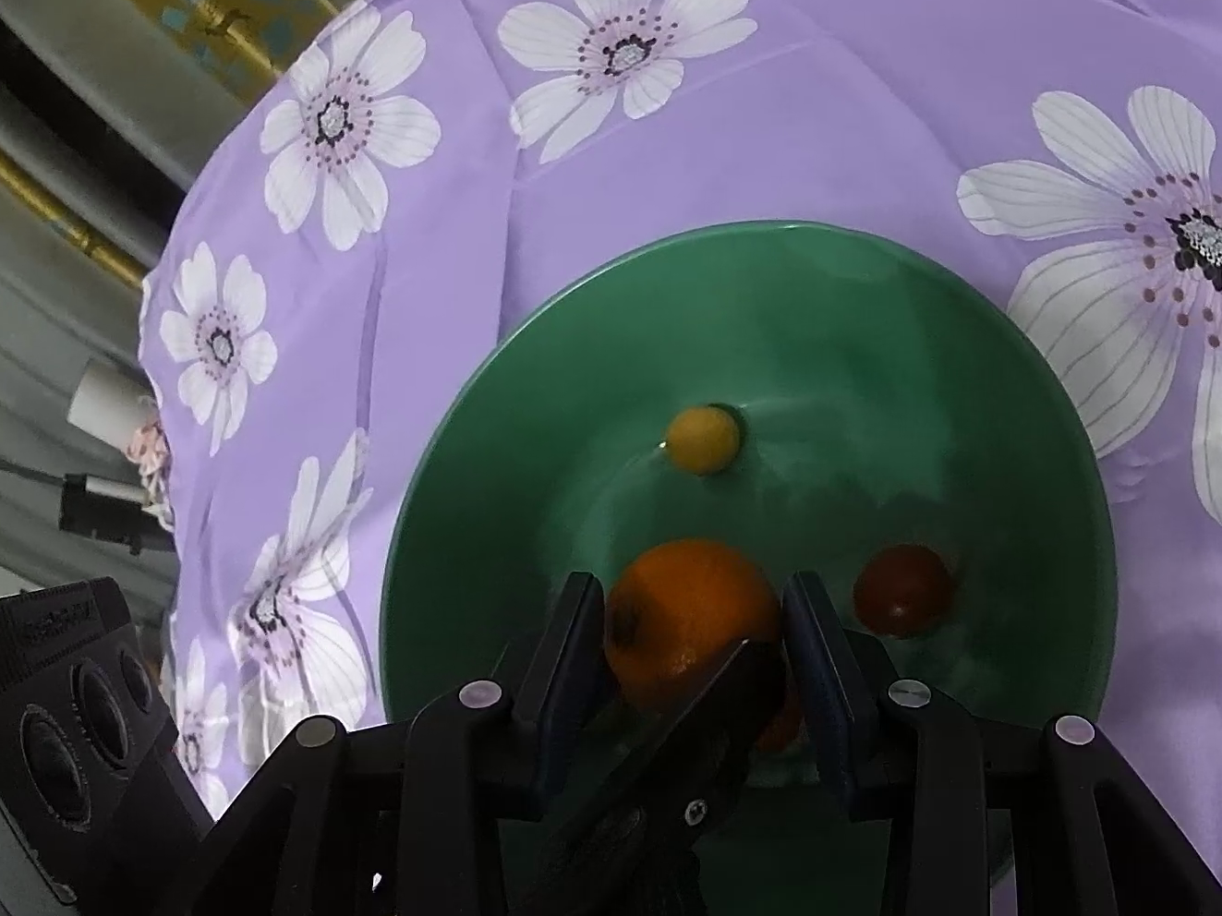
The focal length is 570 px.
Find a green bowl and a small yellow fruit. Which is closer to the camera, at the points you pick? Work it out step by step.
Green bowl: at (894, 404), depth ≈ 16.7 cm
Small yellow fruit: at (705, 438), depth ≈ 20.4 cm
Depths: 16.7 < 20.4
Closer to the camera: green bowl
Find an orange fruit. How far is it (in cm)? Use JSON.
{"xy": [684, 600], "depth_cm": 11.5}
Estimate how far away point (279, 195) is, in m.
0.445
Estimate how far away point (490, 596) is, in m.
0.193
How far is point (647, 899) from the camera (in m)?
0.060
